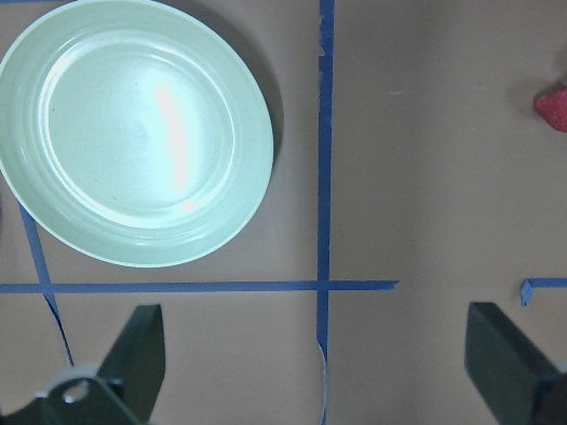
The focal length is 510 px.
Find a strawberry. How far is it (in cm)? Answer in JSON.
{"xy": [565, 108], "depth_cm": 33.2}
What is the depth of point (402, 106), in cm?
36.0
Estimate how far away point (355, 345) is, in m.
0.45
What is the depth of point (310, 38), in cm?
34.2
